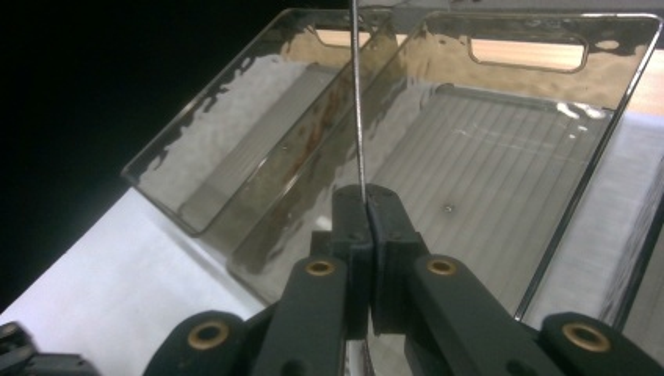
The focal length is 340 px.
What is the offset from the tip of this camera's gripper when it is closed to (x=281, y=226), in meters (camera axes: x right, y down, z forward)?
(-0.043, 0.020, 0.121)

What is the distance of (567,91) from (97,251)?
19.61 inches

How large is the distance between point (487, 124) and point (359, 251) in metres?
0.260

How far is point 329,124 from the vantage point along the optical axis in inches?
11.33

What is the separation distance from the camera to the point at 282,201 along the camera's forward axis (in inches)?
8.95

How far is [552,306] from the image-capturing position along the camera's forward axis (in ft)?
0.660

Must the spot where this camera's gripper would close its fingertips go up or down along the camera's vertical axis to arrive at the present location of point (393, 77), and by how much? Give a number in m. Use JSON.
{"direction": "up", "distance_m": 0.097}

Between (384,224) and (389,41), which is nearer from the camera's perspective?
(384,224)

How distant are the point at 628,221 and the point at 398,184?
0.503 ft

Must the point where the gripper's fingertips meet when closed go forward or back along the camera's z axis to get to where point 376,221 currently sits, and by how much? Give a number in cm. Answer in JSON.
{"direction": "back", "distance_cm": 2.7}

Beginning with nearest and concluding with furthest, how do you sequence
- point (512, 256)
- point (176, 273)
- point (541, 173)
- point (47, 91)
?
point (512, 256)
point (541, 173)
point (176, 273)
point (47, 91)

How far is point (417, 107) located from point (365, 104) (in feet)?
0.273

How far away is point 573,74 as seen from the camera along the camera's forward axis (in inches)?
9.96

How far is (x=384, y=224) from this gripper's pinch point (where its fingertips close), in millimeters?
29

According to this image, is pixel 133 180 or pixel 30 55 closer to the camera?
pixel 133 180

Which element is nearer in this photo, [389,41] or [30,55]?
[389,41]

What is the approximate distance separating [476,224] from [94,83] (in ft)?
1.427

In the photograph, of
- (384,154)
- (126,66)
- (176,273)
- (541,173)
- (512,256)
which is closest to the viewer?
(512,256)

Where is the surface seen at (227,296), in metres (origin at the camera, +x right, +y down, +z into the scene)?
(-0.089, 0.093, 0.292)

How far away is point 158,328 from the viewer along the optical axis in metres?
0.299

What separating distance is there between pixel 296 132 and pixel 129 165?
6.81 inches

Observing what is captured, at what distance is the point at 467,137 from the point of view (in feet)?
0.957

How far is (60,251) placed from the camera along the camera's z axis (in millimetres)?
431

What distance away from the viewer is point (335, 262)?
71 mm

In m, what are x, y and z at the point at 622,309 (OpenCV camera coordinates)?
(0.123, 0.051, 0.143)

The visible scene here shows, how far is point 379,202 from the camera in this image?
9.6 centimetres

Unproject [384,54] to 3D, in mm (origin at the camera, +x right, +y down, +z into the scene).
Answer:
(48, -123, 311)
